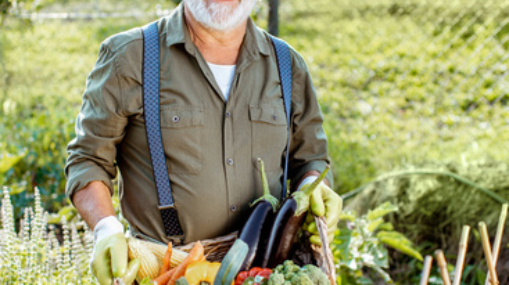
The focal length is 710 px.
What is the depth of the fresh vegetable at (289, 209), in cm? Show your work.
Endpoints: (327, 165), (280, 263)
True size ≈ 29.6 cm
Size in pixels = √((327 − 280)² + (263 − 165)²) = 109 px
Depth = focal length × true size ÷ size in pixels = 710 × 29.6 ÷ 109 = 192.8 cm
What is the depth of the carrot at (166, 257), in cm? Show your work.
Endpoints: (171, 243), (163, 274)
True size ≈ 8.4 cm
Size in pixels = √((171 − 163)² + (274 − 243)²) = 32 px
Depth = focal length × true size ÷ size in pixels = 710 × 8.4 ÷ 32 = 186.4 cm
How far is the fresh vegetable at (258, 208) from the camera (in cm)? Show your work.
Endpoints: (265, 174), (241, 269)
True size ≈ 27.2 cm
Size in pixels = √((265 − 241)² + (269 − 174)²) = 98 px
Depth = focal length × true size ÷ size in pixels = 710 × 27.2 ÷ 98 = 197.1 cm
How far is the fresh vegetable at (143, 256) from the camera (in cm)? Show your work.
Endpoints: (130, 235), (130, 282)
True size ≈ 12.4 cm
Size in pixels = 282 − 235 = 47 px
Depth = focal length × true size ÷ size in pixels = 710 × 12.4 ÷ 47 = 187.3 cm
